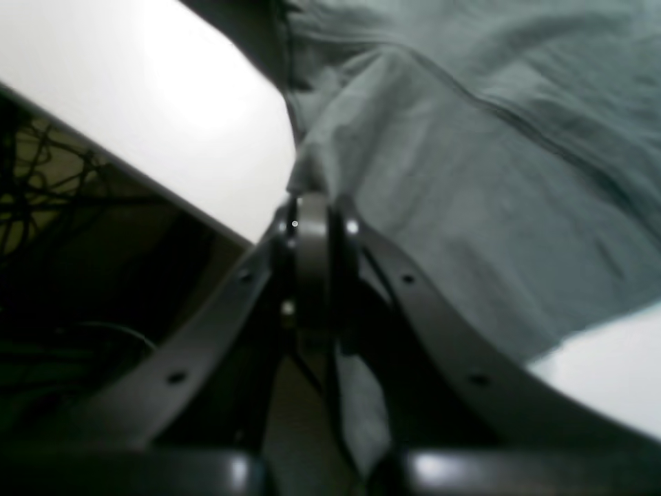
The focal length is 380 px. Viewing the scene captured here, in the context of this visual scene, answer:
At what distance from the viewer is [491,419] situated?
50 mm

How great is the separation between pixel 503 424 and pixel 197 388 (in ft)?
0.14

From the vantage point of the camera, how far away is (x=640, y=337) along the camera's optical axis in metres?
0.20

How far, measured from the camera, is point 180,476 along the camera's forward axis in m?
0.04

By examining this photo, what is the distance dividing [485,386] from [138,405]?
1.96 inches

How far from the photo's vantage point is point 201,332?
6.8cm

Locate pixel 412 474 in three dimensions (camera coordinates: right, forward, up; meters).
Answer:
(0.008, 0.037, -0.022)

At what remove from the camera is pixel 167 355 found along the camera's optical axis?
0.204 ft

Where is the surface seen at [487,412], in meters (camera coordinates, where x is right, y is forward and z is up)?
(0.021, 0.051, -0.022)

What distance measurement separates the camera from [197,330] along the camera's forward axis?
6.9 cm

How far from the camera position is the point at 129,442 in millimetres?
46

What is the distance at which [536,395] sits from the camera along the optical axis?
54 millimetres

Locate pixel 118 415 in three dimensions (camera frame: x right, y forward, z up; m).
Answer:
(-0.029, 0.050, -0.023)

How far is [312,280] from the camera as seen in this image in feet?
0.30
